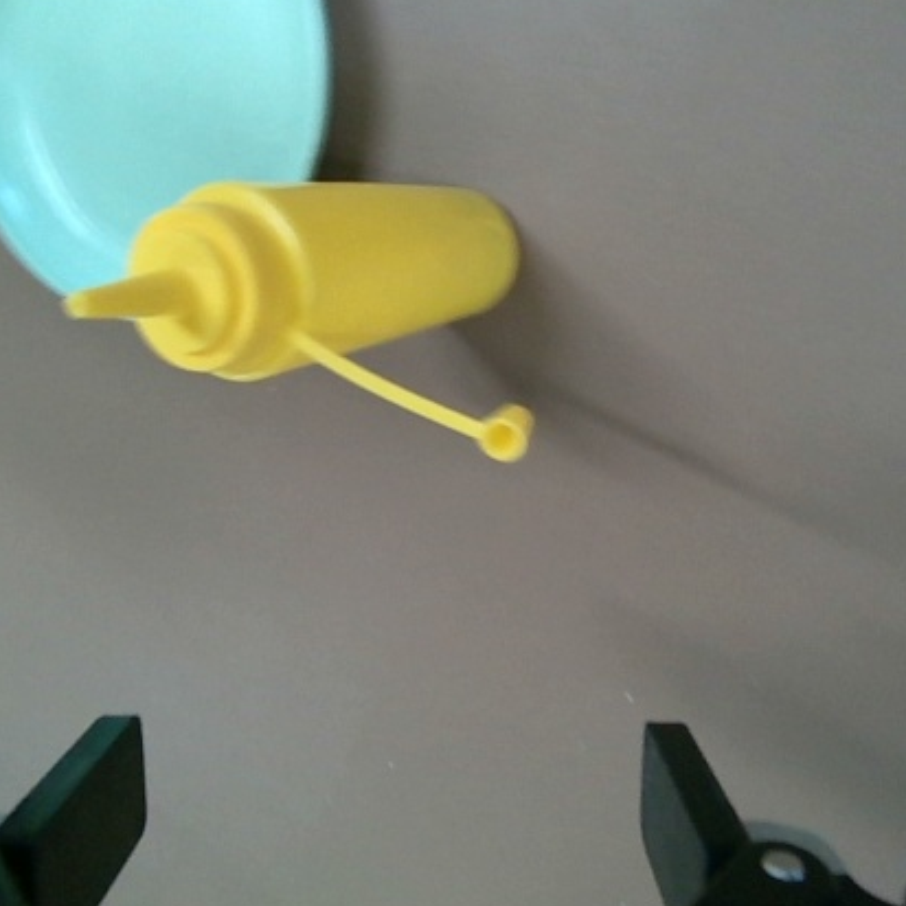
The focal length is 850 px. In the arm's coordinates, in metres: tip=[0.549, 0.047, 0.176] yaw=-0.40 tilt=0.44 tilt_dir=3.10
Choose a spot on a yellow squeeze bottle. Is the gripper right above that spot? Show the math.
Yellow squeeze bottle: at (255, 284)
Where the gripper would land: (614, 477)
Error right in the image ≈ -0.048 m
Error up in the image ≈ 0.084 m
Image right, in the arm's axes = (cos(yaw), sin(yaw)) = (cos(-0.40), sin(-0.40)) = (0.921, -0.389)
Image up, in the arm's axes = (-sin(yaw), cos(yaw)) = (0.389, 0.921)
Move = error right · image right + error up · image up = -0.048 · (0.921, -0.389) + 0.084 · (0.389, 0.921) = (-0.012, 0.096) m
New position = tip + move = (0.549, 0.047) + (-0.012, 0.096) = (0.537, 0.143) m
Distance to move = √((-0.012)² + 0.096²) = 0.097 m
Lined up (within 0.02 m)? 0.097 ≥ 0.02, so no
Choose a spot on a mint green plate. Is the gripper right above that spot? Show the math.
Mint green plate: at (137, 44)
Where the gripper would land: (614, 477)
Error right in the image ≈ -0.208 m
Error up in the image ≈ 0.166 m
Image right, in the arm's axes = (cos(yaw), sin(yaw)) = (cos(-0.40), sin(-0.40)) = (0.921, -0.389)
Image up, in the arm's axes = (-sin(yaw), cos(yaw)) = (0.389, 0.921)
Move = error right · image right + error up · image up = -0.208 · (0.921, -0.389) + 0.166 · (0.389, 0.921) = (-0.127, 0.234) m
New position = tip + move = (0.549, 0.047) + (-0.127, 0.234) = (0.422, 0.281) m
Distance to move = √((-0.127)² + 0.234²) = 0.266 m
Lined up (within 0.02 m)? 0.266 ≥ 0.02, so no
